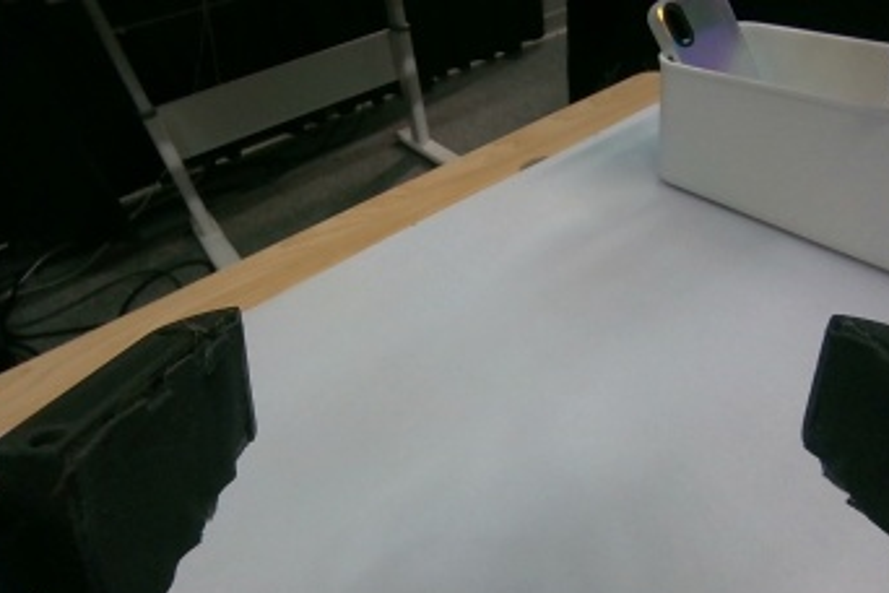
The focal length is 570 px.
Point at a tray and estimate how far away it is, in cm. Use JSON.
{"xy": [838, 183], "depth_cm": 32.4}
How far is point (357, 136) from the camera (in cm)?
208.8
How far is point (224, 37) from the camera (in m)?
1.619
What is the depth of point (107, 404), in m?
0.063
